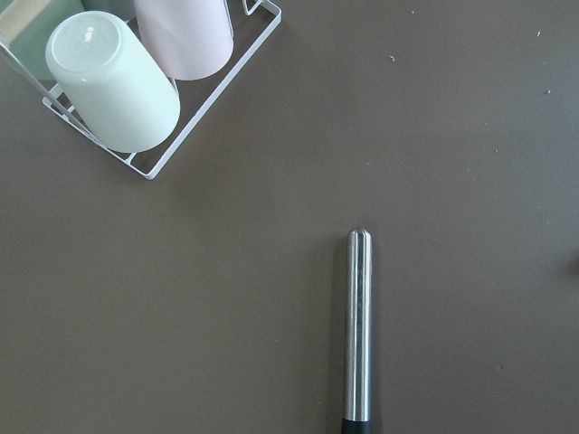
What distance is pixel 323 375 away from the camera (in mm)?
395

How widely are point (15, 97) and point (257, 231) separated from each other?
0.283 meters

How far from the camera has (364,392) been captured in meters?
0.379

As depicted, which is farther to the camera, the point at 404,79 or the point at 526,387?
the point at 404,79

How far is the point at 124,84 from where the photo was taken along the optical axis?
0.913 ft

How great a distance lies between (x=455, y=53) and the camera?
465 millimetres

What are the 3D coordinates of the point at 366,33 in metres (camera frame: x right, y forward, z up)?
(0.085, 0.464, 0.206)

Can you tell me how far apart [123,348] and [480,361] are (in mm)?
339

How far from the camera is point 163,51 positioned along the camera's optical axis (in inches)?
12.69

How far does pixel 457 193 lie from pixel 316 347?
0.213 meters

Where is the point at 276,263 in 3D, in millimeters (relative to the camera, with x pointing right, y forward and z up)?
(-13, 411, -43)

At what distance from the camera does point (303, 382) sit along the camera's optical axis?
0.393m

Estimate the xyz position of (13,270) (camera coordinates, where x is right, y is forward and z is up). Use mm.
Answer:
(-261, 395, -48)

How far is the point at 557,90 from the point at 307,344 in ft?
1.277

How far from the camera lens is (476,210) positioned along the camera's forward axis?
1.423 ft

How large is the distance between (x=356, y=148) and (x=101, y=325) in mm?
303

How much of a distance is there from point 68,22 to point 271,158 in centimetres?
21.3

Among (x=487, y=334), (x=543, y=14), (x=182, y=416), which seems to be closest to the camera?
(x=182, y=416)

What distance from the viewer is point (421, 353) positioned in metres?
0.404

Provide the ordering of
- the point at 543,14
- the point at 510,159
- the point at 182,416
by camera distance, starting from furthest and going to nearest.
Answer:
the point at 543,14
the point at 510,159
the point at 182,416

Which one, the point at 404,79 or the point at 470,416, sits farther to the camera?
the point at 404,79

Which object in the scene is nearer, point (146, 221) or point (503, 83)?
point (146, 221)

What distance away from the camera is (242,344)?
39.6cm
